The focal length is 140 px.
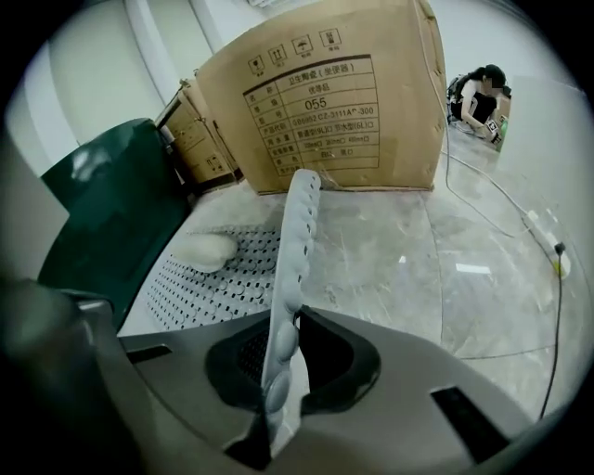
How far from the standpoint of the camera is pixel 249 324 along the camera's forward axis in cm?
7.6

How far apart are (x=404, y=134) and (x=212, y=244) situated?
45.0 cm

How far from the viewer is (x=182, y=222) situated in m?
0.58

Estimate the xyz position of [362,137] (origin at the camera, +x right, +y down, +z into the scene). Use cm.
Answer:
(13.9, -21.9, 24.6)

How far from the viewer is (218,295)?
260 millimetres

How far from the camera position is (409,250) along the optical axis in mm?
210

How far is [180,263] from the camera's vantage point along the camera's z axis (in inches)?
14.74

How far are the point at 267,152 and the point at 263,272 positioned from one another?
0.31 metres

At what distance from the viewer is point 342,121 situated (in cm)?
23.1

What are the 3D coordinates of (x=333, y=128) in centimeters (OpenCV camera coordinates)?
(7.8, -23.9, 25.0)

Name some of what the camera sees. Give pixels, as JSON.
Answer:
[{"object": "person", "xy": [478, 93]}]

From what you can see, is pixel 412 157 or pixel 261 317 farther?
pixel 412 157

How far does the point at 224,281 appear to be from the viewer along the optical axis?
0.28 metres

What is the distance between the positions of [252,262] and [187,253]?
14.9 cm

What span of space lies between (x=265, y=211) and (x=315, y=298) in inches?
11.56

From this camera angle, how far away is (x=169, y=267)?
1.243ft

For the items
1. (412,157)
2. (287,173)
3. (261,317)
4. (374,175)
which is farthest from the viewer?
(287,173)

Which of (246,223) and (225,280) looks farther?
(246,223)
